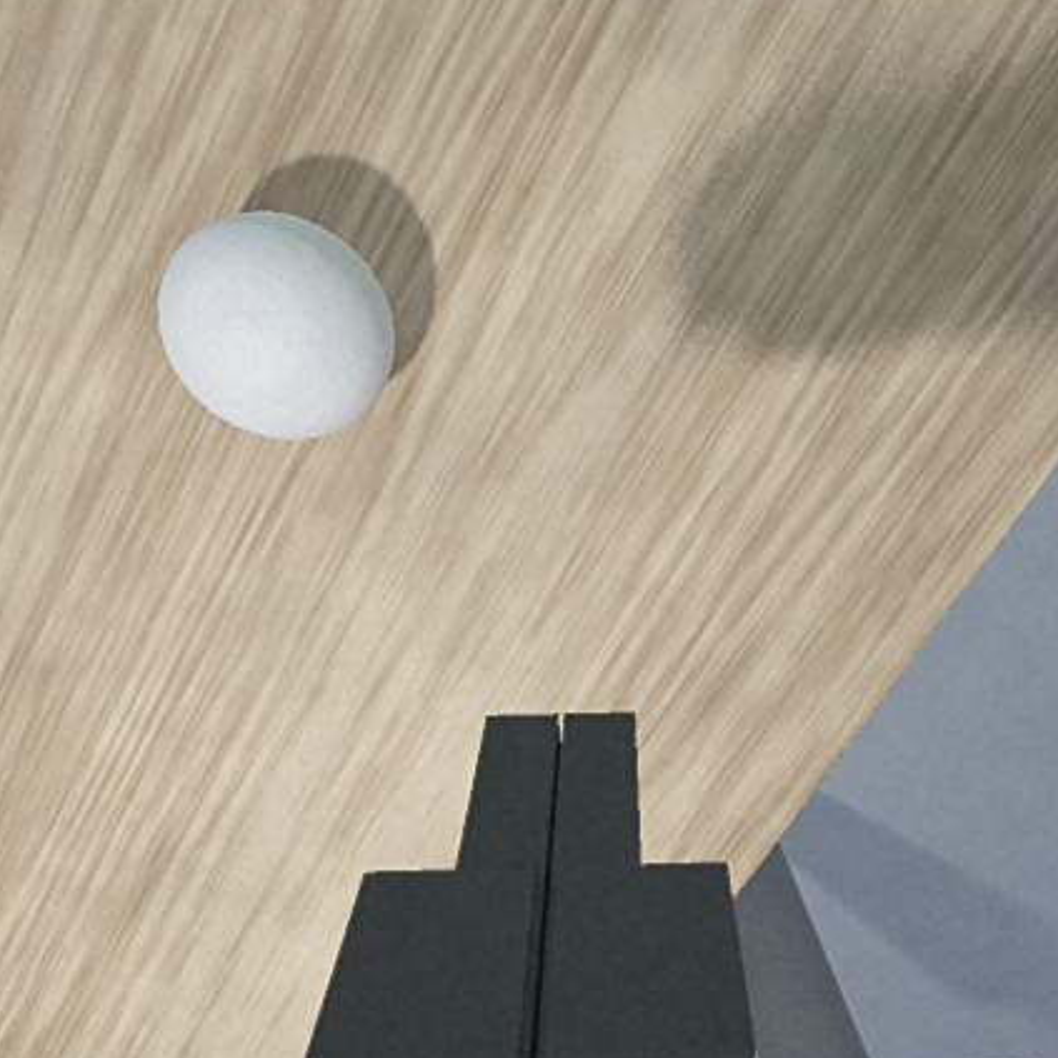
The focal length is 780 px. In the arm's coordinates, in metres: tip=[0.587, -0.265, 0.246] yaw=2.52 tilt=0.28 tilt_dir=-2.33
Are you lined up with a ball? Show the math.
Ball: pixel (276, 326)
Where the gripper would land: (575, 544)
Error right in the image: about -0.078 m
Error up in the image: about 0.078 m
Image right, in the arm's axes = (cos(yaw), sin(yaw)) = (cos(2.52), sin(2.52)) = (-0.813, 0.582)
Image up, in the arm's axes = (-sin(yaw), cos(yaw)) = (-0.582, -0.813)
Move = error right * image right + error up * image up = -0.078 * (-0.813, 0.582) + 0.078 * (-0.582, -0.813) = (0.018, -0.109) m
Goal = tip + move = (0.587, -0.265) + (0.018, -0.109) = (0.605, -0.374) m
Length of the move = sqrt(0.018^2 + (-0.109)^2) = 0.110 m
Lined up (within 0.02 m)? 0.110 >= 0.02, so no
